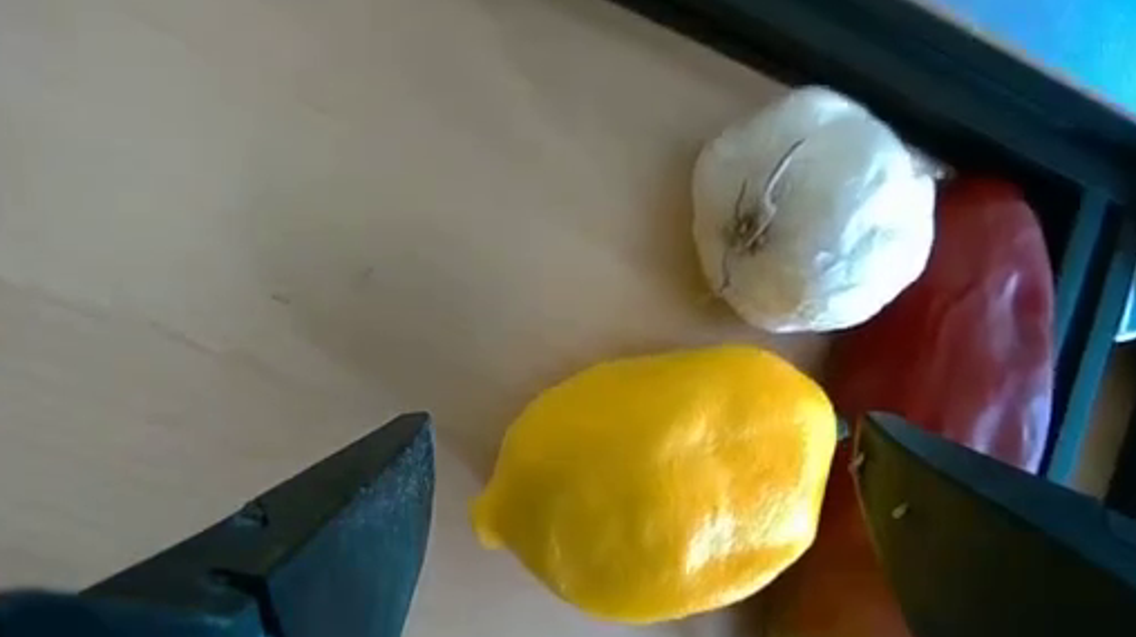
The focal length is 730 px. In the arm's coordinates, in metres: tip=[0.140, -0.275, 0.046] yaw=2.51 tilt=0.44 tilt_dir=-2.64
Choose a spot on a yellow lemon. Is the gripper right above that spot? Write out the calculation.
Yellow lemon: pixel (651, 497)
Where the gripper would land: (625, 436)
Gap right in the picture ≈ 0.003 m
Gap up in the picture ≈ -0.010 m
Picture right, in the arm's axes = (cos(yaw), sin(yaw)) = (cos(2.51), sin(2.51)) = (-0.807, 0.590)
Picture up, in the arm's axes = (-sin(yaw), cos(yaw)) = (-0.590, -0.807)
Move = gap right × picture right + gap up × picture up = 0.003 × (-0.807, 0.590) + (-0.010) × (-0.590, -0.807) = (0.003, 0.010) m
Goal = tip + move = (0.140, -0.275) + (0.003, 0.010) = (0.143, -0.265) m
Distance to move = √(0.003² + 0.010²) = 0.010 m
Lined up (within 0.02 m)? 0.010 < 0.02, so yes
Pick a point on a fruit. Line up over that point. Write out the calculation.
Fruit: pixel (944, 363)
Where the gripper would land: (625, 436)
Gap right in the picture ≈ 0.071 m
Gap up in the picture ≈ 0.012 m
Picture right, in the arm's axes = (cos(yaw), sin(yaw)) = (cos(2.51), sin(2.51)) = (-0.807, 0.590)
Picture up, in the arm's axes = (-sin(yaw), cos(yaw)) = (-0.590, -0.807)
Move = gap right × picture right + gap up × picture up = 0.071 × (-0.807, 0.590) + 0.012 × (-0.590, -0.807) = (-0.064, 0.032) m
Goal = tip + move = (0.140, -0.275) + (-0.064, 0.032) = (0.076, -0.243) m
Distance to move = √((-0.064)² + 0.032²) = 0.072 m
Already lined up (within 0.02 m)? 0.072 ≥ 0.02, so no
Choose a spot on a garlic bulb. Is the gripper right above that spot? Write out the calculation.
Garlic bulb: pixel (815, 193)
Where the gripper would land: (625, 436)
Gap right in the picture ≈ 0.035 m
Gap up in the picture ≈ 0.043 m
Picture right, in the arm's axes = (cos(yaw), sin(yaw)) = (cos(2.51), sin(2.51)) = (-0.807, 0.590)
Picture up, in the arm's axes = (-sin(yaw), cos(yaw)) = (-0.590, -0.807)
Move = gap right × picture right + gap up × picture up = 0.035 × (-0.807, 0.590) + 0.043 × (-0.590, -0.807) = (-0.054, -0.014) m
Goal = tip + move = (0.140, -0.275) + (-0.054, -0.014) = (0.086, -0.289) m
Distance to move = √((-0.054)² + (-0.014)²) = 0.056 m
Lined up (within 0.02 m)? 0.056 ≥ 0.02, so no
